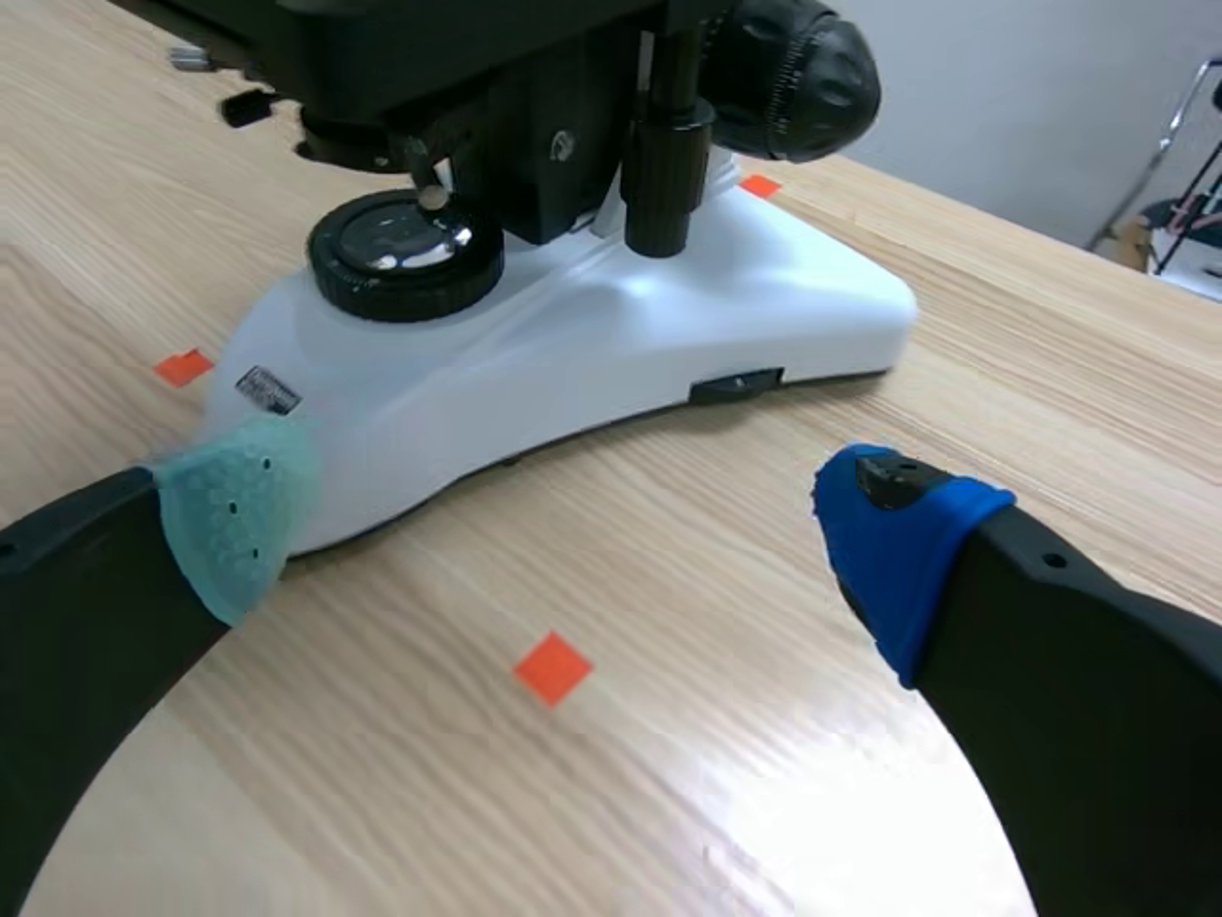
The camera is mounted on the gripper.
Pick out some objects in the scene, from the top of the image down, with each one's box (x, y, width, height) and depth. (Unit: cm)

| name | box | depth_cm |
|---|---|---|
| black and white microscope | [118, 0, 798, 554] | 27.8 |
| orange square sticker | [741, 174, 40, 25] | 46.1 |
| orange square sticker | [153, 348, 61, 40] | 32.2 |
| orange square sticker | [514, 632, 80, 75] | 24.3 |

